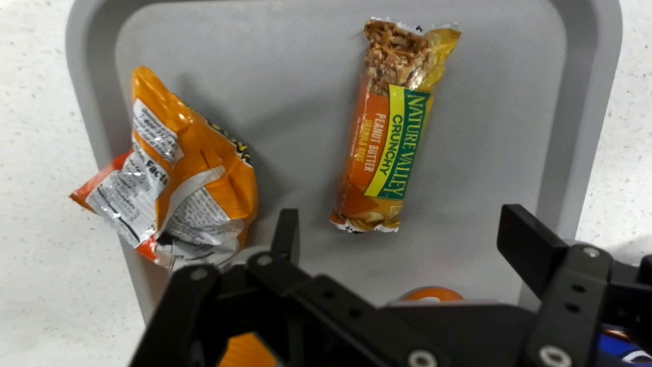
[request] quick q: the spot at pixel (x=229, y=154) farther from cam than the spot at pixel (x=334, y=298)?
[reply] Yes.
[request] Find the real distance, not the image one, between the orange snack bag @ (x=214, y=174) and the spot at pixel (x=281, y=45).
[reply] The spot at pixel (x=281, y=45) lies at a distance from the orange snack bag @ (x=214, y=174) of about 0.085 m.
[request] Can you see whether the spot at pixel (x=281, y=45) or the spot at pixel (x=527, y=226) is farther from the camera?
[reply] Between the spot at pixel (x=527, y=226) and the spot at pixel (x=281, y=45), the one that lies farther from the camera is the spot at pixel (x=281, y=45).
